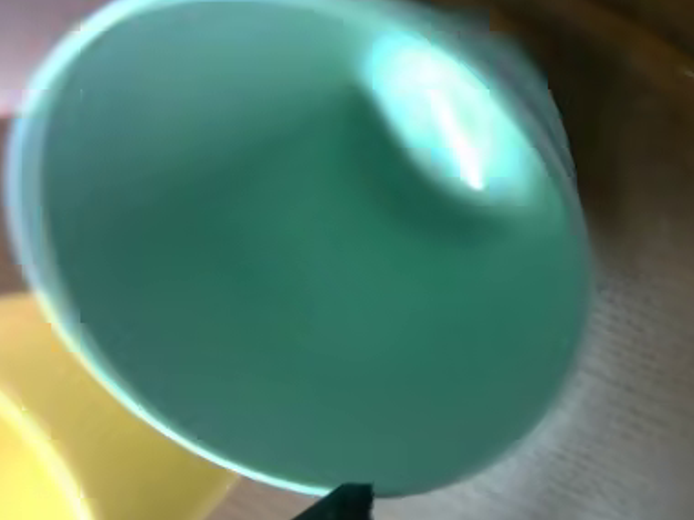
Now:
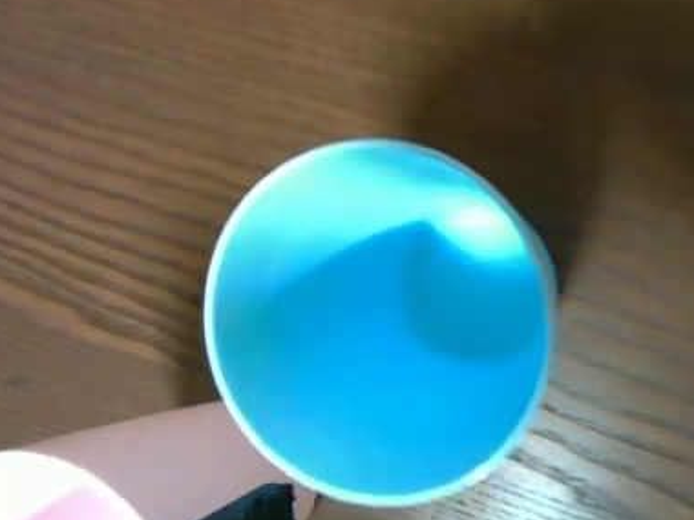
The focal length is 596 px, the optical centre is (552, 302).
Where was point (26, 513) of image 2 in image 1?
out of view
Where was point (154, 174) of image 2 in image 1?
out of view
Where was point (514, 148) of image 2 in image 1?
out of view
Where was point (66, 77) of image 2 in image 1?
out of view
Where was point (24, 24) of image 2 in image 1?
out of view
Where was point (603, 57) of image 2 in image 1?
out of view
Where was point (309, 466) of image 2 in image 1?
moved
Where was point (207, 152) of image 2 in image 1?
out of view
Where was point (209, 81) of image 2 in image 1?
out of view
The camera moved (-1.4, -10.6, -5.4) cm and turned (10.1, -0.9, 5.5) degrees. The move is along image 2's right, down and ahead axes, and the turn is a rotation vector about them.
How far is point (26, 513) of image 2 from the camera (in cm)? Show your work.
Same point in image 1: out of view, so can't triangulate
Depth ~ 16.8 cm
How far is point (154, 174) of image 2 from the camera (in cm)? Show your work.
Same point in image 1: out of view, so can't triangulate
Depth ~ 21.7 cm
